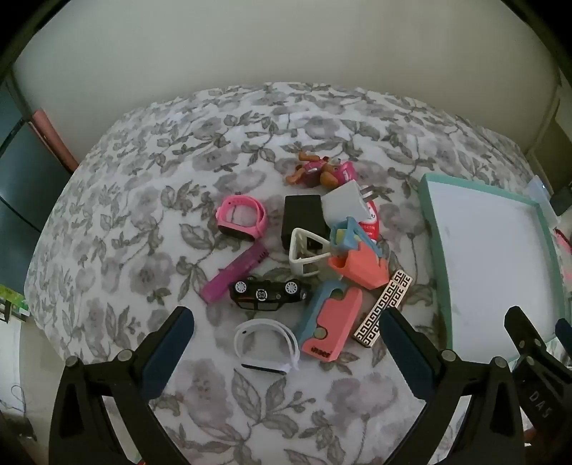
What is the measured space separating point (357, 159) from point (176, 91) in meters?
0.57

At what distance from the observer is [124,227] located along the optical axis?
26.9cm

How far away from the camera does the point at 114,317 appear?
210 millimetres

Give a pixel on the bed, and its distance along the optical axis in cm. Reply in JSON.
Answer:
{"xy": [142, 222], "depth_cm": 26.7}

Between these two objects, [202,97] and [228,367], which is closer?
[228,367]

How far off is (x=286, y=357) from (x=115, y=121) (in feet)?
2.82

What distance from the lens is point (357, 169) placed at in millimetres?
262

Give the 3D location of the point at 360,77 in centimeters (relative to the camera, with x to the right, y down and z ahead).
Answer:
(16.9, -38.0, 36.8)

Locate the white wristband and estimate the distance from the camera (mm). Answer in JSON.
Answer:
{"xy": [266, 343], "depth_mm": 187}

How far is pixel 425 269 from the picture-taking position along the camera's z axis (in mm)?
198

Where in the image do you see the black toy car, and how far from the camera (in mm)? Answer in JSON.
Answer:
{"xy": [268, 292], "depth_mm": 179}

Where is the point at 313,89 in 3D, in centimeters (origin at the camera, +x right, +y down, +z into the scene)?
(5.9, -32.8, 37.2)

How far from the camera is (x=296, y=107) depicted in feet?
1.13

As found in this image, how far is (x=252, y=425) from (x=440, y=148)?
438 millimetres

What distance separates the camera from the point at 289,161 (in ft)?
0.92

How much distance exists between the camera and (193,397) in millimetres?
166

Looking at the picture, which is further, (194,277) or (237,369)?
(194,277)

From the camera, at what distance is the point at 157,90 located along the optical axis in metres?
0.46

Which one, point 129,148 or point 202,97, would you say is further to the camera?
point 202,97

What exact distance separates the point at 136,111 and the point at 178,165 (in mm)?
466
